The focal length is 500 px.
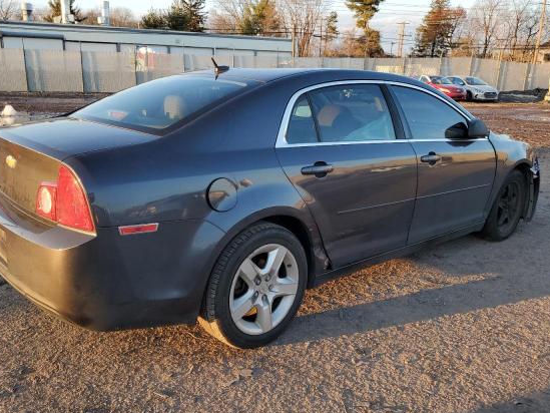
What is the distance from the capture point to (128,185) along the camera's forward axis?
2.35m

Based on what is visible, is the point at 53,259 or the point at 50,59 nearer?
the point at 53,259

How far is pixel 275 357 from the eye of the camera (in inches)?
114

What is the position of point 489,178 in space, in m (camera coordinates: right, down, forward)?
(1.93, -0.25, 4.59)

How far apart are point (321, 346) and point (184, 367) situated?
0.82 meters

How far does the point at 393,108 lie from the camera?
12.5ft

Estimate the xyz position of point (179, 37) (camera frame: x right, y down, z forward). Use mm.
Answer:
(-7770, -13767, 40709)

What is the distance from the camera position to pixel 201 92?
315 centimetres

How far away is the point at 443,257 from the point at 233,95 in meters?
2.63

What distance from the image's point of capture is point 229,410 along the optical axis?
2.44 meters

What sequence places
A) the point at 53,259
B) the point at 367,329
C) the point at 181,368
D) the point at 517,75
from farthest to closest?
the point at 517,75
the point at 367,329
the point at 181,368
the point at 53,259

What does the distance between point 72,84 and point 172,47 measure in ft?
48.3

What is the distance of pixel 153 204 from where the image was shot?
7.90 feet

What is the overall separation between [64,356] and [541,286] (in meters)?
3.53

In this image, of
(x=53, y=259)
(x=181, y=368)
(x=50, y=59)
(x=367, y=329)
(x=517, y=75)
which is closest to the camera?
(x=53, y=259)

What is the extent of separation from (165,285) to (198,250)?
24cm

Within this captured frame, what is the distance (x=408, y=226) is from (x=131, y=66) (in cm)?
2767

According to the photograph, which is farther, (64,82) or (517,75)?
(517,75)

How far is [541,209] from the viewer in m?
6.36

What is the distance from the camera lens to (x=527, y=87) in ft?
131

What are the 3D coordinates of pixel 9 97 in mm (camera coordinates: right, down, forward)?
(-12011, -4917, 22328)

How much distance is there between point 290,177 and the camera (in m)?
2.94

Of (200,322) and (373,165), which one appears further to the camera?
(373,165)
